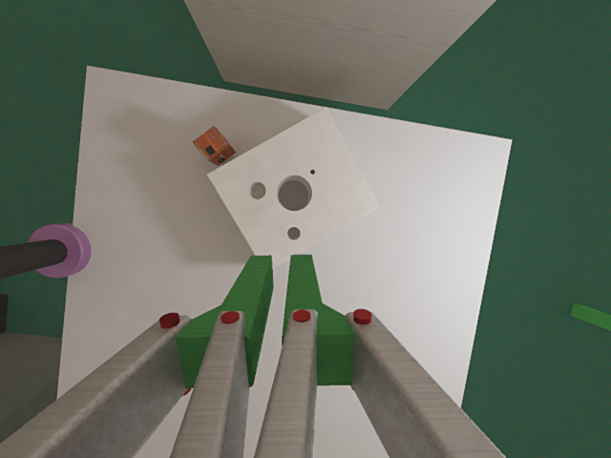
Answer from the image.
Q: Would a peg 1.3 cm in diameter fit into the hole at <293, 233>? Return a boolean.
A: true
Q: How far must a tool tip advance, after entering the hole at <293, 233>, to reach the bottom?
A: 2.8 cm
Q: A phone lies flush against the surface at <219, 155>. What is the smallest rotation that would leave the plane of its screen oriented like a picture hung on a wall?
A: 1 deg
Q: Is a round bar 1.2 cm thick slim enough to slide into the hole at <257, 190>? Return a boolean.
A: true
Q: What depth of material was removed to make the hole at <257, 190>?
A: 2.4 cm
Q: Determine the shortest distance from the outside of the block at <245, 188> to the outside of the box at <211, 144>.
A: 2.1 cm
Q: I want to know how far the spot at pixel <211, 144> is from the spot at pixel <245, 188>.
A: 8.1 cm
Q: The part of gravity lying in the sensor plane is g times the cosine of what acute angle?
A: 84 deg
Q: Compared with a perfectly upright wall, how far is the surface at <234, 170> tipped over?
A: 90 deg
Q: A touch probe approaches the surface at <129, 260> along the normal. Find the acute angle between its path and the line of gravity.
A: 0 deg
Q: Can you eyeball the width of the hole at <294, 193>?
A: 5.4 cm
